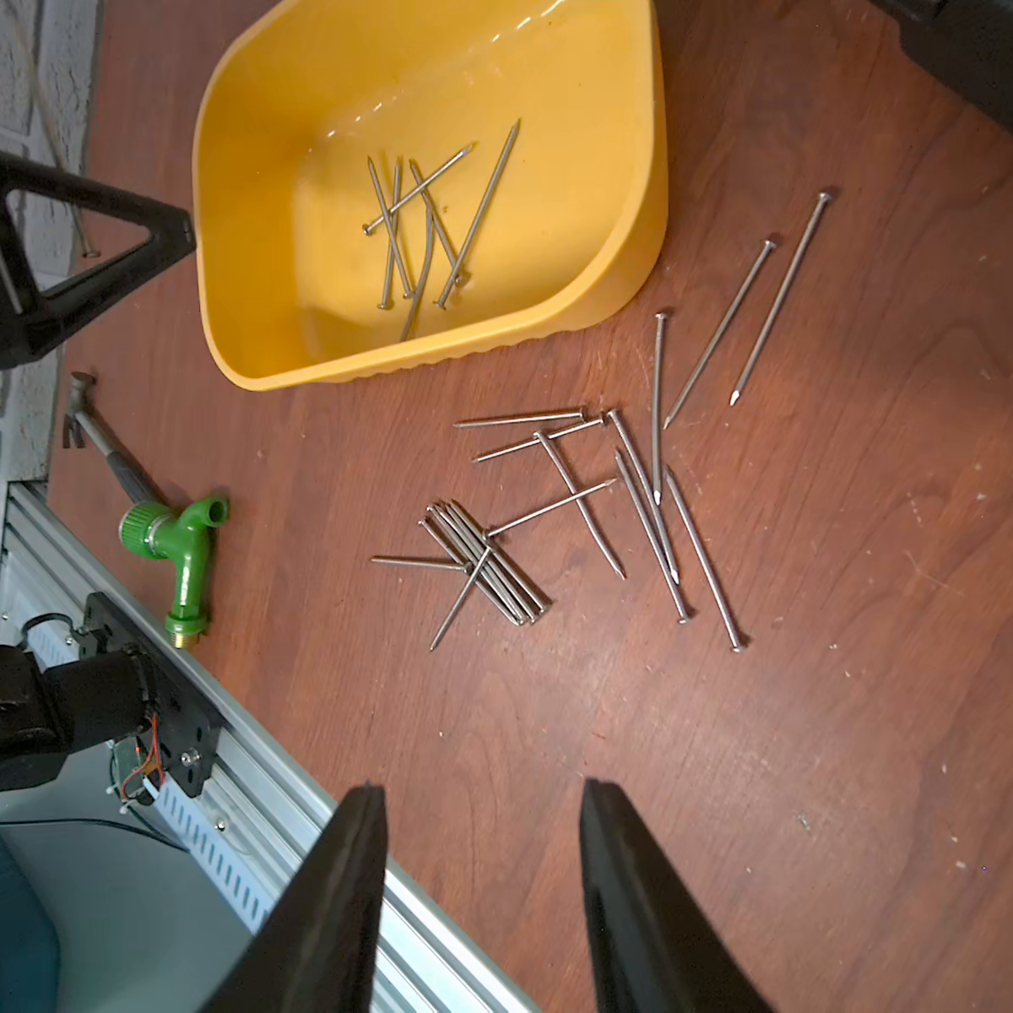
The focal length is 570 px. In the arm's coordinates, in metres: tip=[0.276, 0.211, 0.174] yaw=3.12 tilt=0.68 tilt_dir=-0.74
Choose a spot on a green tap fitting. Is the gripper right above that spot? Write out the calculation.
Green tap fitting: pixel (162, 536)
Going straight down, the gripper lands at: (696, 617)
Gap right in the picture ≈ -0.363 m
Gap up in the picture ≈ 0.010 m
Picture right, in the arm's axes = (cos(yaw), sin(yaw)) = (cos(3.12), sin(3.12)) = (-1.000, 0.022)
Picture up, in the arm's axes = (-sin(yaw), cos(yaw)) = (-0.022, -1.000)
Move = gap right * picture right + gap up * picture up = -0.363 * (-1.000, 0.022) + 0.010 * (-0.022, -1.000) = (0.363, -0.018) m
Goal = tip + move = (0.276, 0.211) + (0.363, -0.018) = (0.639, 0.193) m
Distance to move = sqrt(0.363^2 + (-0.018)^2) = 0.363 m
Lined up (within 0.02 m)? 0.363 >= 0.02, so no
